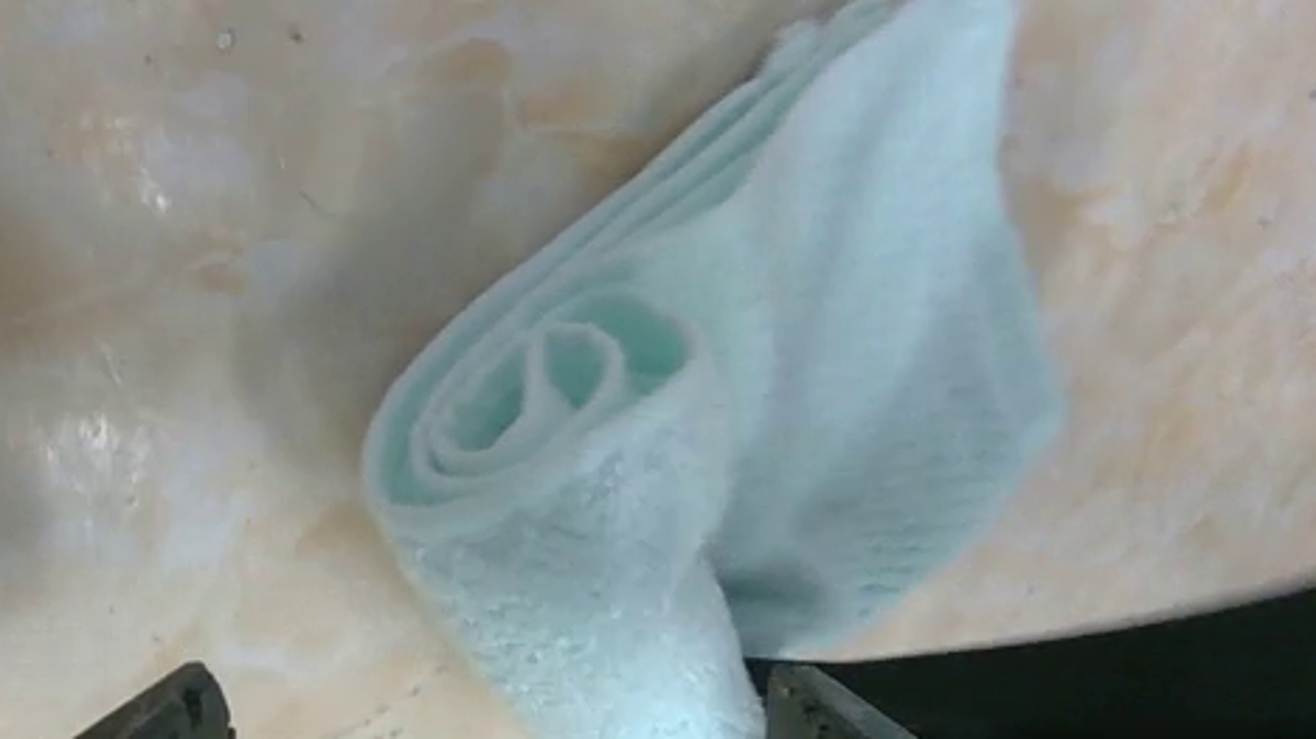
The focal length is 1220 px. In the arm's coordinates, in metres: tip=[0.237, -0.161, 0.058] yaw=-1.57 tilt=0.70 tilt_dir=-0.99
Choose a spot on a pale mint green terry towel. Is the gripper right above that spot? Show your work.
Pale mint green terry towel: pixel (785, 391)
Where the gripper would land: (302, 534)
Gap right in the image ≈ 0.086 m
Gap up in the image ≈ 0.009 m
Image right, in the arm's axes = (cos(yaw), sin(yaw)) = (cos(-1.57), sin(-1.57)) = (0.001, -1.000)
Image up, in the arm's axes = (-sin(yaw), cos(yaw)) = (1.000, 0.001)
Move = gap right · image right + gap up · image up = 0.086 · (0.001, -1.000) + 0.009 · (1.000, 0.001) = (0.009, -0.086) m
Target = tip + move = (0.237, -0.161) + (0.009, -0.086) = (0.246, -0.247) m
Length of the move = √(0.009² + (-0.086)²) = 0.086 m
Lined up (within 0.02 m)? 0.086 ≥ 0.02, so no
